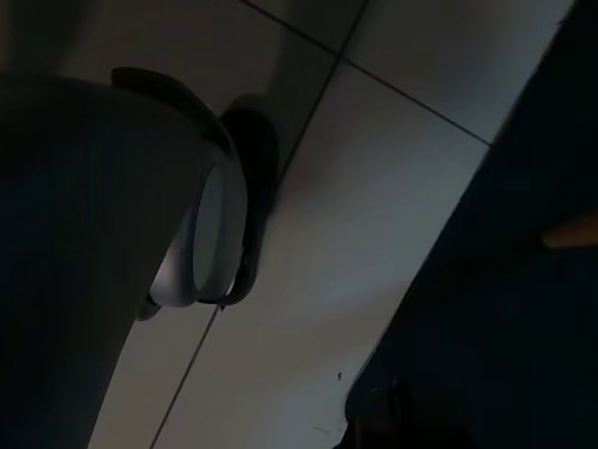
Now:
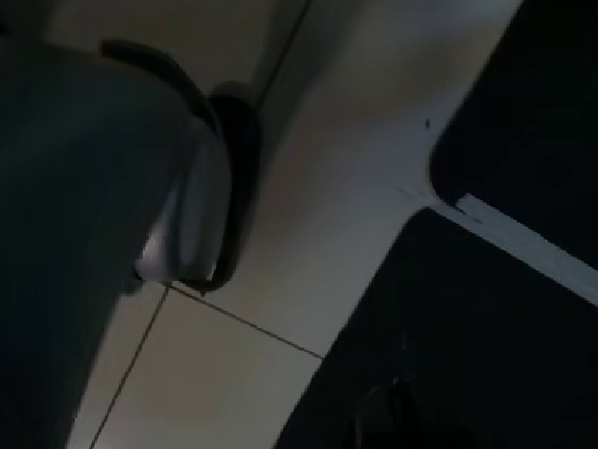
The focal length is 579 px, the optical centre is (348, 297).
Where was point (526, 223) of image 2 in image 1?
out of view
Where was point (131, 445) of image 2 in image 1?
out of view
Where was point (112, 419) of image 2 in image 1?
out of view
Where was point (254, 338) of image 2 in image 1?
out of view
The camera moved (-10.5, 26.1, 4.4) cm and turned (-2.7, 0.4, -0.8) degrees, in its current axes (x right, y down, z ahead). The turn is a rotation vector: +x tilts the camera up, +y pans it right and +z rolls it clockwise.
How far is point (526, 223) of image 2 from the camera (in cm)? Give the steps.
Match in image 1: out of view, so can't triangulate
Estimated depth ≈ 55.0 cm
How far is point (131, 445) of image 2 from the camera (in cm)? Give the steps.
Match in image 1: out of view, so can't triangulate
Estimated depth ≈ 62.7 cm
